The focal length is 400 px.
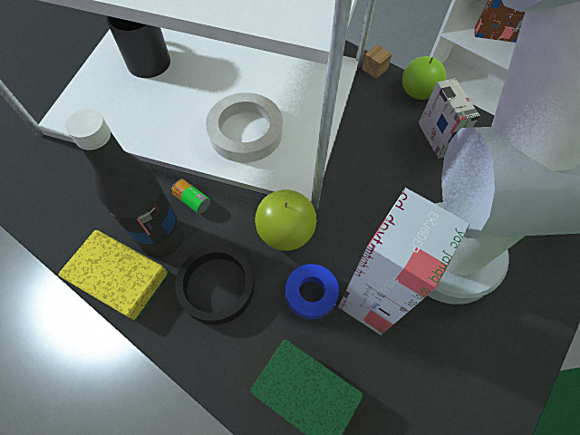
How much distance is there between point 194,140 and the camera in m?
0.592

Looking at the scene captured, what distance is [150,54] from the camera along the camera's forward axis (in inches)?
24.11

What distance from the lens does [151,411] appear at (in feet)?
4.176

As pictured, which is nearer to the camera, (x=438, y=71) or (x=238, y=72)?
(x=438, y=71)

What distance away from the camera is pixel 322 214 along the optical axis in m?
0.554

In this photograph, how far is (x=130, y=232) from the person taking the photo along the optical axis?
455 millimetres

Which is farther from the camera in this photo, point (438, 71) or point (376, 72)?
point (376, 72)

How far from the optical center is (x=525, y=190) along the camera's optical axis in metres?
0.310

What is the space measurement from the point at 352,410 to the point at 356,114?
42.9 centimetres

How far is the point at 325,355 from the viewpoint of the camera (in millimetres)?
469

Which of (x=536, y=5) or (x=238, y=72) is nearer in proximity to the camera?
(x=536, y=5)

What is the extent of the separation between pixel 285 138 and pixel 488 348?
0.387 metres

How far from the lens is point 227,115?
0.605 metres

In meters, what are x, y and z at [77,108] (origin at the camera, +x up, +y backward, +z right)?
(0.169, -0.616, -0.329)

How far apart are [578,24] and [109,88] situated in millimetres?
613

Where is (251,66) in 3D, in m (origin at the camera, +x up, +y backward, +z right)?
(0.251, -0.661, -0.064)

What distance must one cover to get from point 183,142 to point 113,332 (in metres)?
1.047
